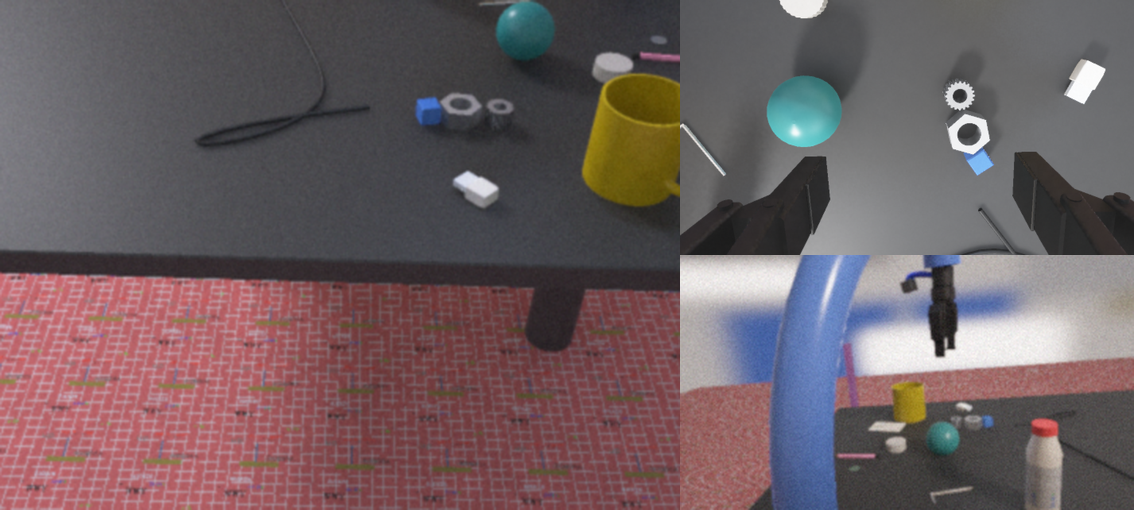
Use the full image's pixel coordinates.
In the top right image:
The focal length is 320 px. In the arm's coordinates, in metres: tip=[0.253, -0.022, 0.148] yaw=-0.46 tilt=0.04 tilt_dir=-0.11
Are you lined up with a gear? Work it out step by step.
Gear: at (961, 99)
Going straight down, the gripper lands at: (910, 88)
Offset right in the image ≈ 0.051 m
Offset up in the image ≈ -0.010 m
Image right, in the arm's axes = (cos(yaw), sin(yaw)) = (cos(-0.46), sin(-0.46)) = (0.896, -0.444)
Image up, in the arm's axes = (-sin(yaw), cos(yaw)) = (0.444, 0.896)
Move = offset right * image right + offset up * image up = 0.051 * (0.896, -0.444) + (-0.010) * (0.444, 0.896) = (0.041, -0.032) m
Goal = tip + move = (0.253, -0.022) + (0.041, -0.032) = (0.294, -0.054) m
Distance to move = sqrt(0.041^2 + (-0.032)^2) = 0.052 m
Lined up (within 0.02 m)? 0.052 >= 0.02, so no
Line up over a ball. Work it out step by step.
Ball: at (804, 111)
Going straight down, the gripper lands at: (910, 88)
Offset right in the image ≈ -0.092 m
Offset up in the image ≈ -0.002 m
Image right, in the arm's axes = (cos(yaw), sin(yaw)) = (cos(-0.46), sin(-0.46)) = (0.896, -0.444)
Image up, in the arm's axes = (-sin(yaw), cos(yaw)) = (0.444, 0.896)
Move = offset right * image right + offset up * image up = -0.092 * (0.896, -0.444) + (-0.002) * (0.444, 0.896) = (-0.083, 0.039) m
Goal = tip + move = (0.253, -0.022) + (-0.083, 0.039) = (0.170, 0.017) m
Distance to move = sqrt((-0.083)^2 + 0.039^2) = 0.092 m
Already lined up (within 0.02 m)? 0.092 >= 0.02, so no
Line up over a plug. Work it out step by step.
Plug: at (1084, 80)
Going straight down, the gripper lands at: (910, 88)
Offset right in the image ≈ 0.174 m
Offset up in the image ≈ 0.006 m
Image right, in the arm's axes = (cos(yaw), sin(yaw)) = (cos(-0.46), sin(-0.46)) = (0.896, -0.444)
Image up, in the arm's axes = (-sin(yaw), cos(yaw)) = (0.444, 0.896)
Move = offset right * image right + offset up * image up = 0.174 * (0.896, -0.444) + 0.006 * (0.444, 0.896) = (0.159, -0.072) m
Goal = tip + move = (0.253, -0.022) + (0.159, -0.072) = (0.412, -0.094) m
Distance to move = sqrt(0.159^2 + (-0.072)^2) = 0.175 m
Already lined up (within 0.02 m)? 0.175 >= 0.02, so no
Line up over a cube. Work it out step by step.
Cube: at (979, 160)
Going straight down, the gripper lands at: (910, 88)
Offset right in the image ≈ 0.068 m
Offset up in the image ≈ -0.074 m
Image right, in the arm's axes = (cos(yaw), sin(yaw)) = (cos(-0.46), sin(-0.46)) = (0.896, -0.444)
Image up, in the arm's axes = (-sin(yaw), cos(yaw)) = (0.444, 0.896)
Move = offset right * image right + offset up * image up = 0.068 * (0.896, -0.444) + (-0.074) * (0.444, 0.896) = (0.028, -0.096) m
Goal = tip + move = (0.253, -0.022) + (0.028, -0.096) = (0.281, -0.118) m
Distance to move = sqrt(0.028^2 + (-0.096)^2) = 0.100 m
Already lined up (within 0.02 m)? 0.100 >= 0.02, so no
